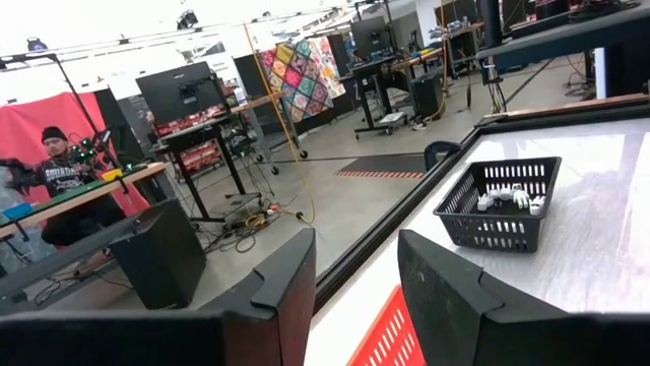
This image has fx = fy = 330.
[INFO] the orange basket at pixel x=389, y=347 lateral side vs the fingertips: Right.
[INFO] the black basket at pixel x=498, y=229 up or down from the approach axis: Down.
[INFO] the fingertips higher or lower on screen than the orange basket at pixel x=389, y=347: Higher.
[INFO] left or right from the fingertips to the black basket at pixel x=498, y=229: Right.
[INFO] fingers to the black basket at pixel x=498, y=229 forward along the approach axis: 0.213 metres.
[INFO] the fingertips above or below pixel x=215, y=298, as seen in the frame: Above.
